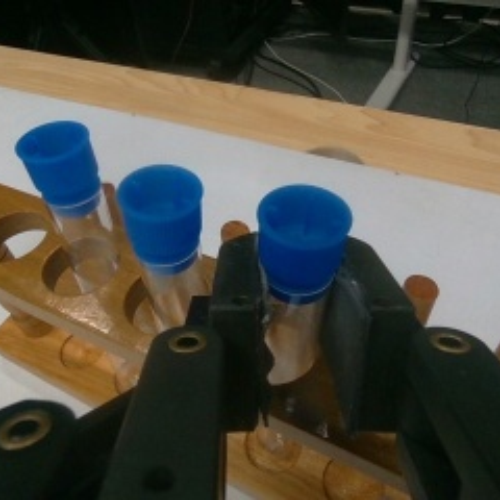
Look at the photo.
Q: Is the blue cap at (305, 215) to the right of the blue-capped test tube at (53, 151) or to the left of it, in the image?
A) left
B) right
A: B
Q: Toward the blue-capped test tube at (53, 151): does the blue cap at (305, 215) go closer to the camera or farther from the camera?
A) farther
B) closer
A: A
